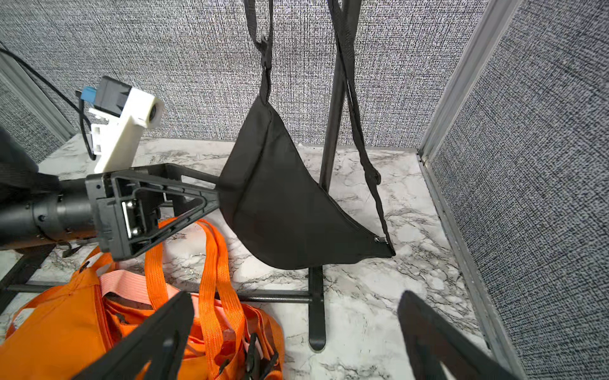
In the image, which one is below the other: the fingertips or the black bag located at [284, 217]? The fingertips.
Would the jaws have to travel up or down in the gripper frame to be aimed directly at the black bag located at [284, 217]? Down.
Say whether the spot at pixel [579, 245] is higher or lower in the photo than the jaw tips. Higher.
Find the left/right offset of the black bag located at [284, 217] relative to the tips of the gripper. 0.018 metres to the left.
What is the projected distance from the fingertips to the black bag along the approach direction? 0.161 metres.
